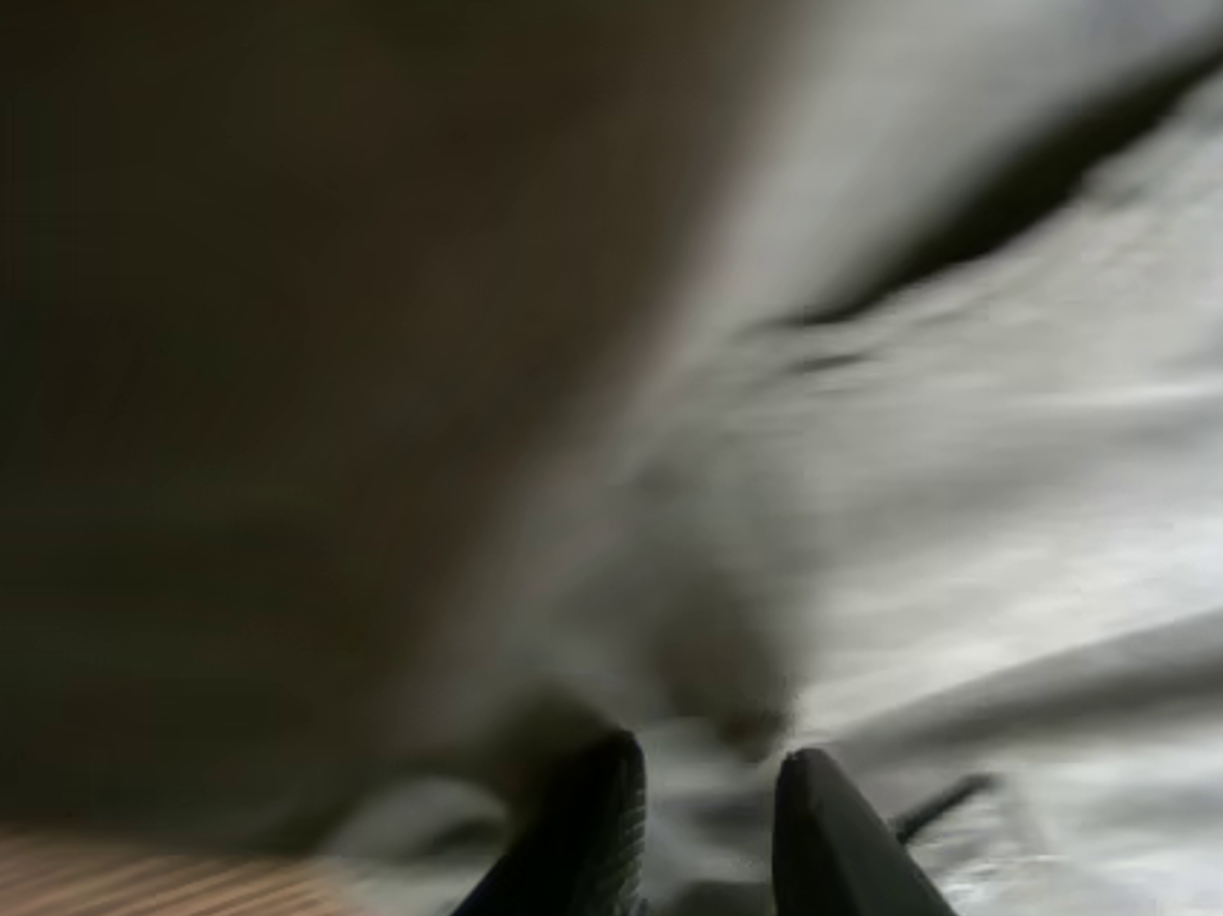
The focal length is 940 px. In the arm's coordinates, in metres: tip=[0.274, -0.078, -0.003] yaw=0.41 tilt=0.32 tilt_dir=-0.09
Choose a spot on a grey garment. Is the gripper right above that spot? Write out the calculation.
Grey garment: at (1204, 466)
Spot straight below the gripper: (685, 724)
Error right in the picture ≈ 0.061 m
Error up in the picture ≈ 0.022 m
Picture right, in the arm's axes = (cos(yaw), sin(yaw)) = (cos(0.41), sin(0.41)) = (0.917, 0.399)
Picture up, in the arm's axes = (-sin(yaw), cos(yaw)) = (-0.399, 0.917)
Move = error right * picture right + error up * picture up = 0.061 * (0.917, 0.399) + 0.022 * (-0.399, 0.917) = (0.047, 0.045) m
Target = tip + move = (0.274, -0.078) + (0.047, 0.045) = (0.321, -0.033) m
Length of the move = sqrt(0.047^2 + 0.045^2) = 0.065 m
Lined up (within 0.02 m)? 0.065 >= 0.02, so no
